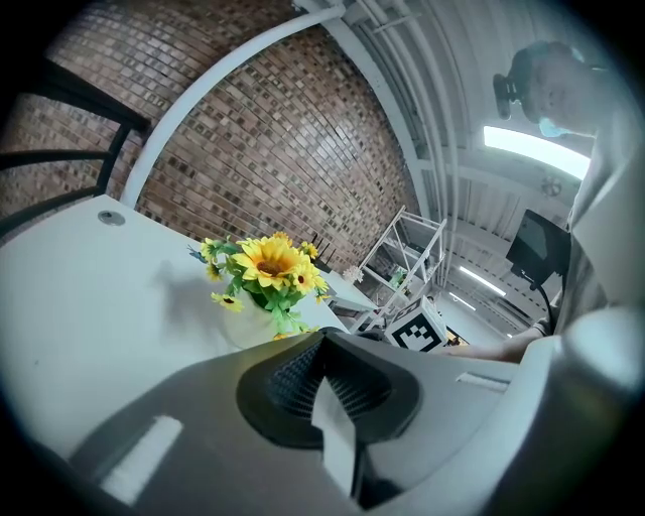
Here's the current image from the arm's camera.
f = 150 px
viewer distance to the spot at <207, 348> (millimetres):
163
distance between the spot at <207, 348> and the spot at <357, 302> (millimetres):
1103
the spot at <374, 236> observed depth (millimetres):
1877
range the spot at <240, 162> to the spot at <367, 251> (millimetres):
1679
depth reading for the spot at <228, 212> (millimetres):
906
the spot at <367, 251> depth (from camera) (millimetres):
1942
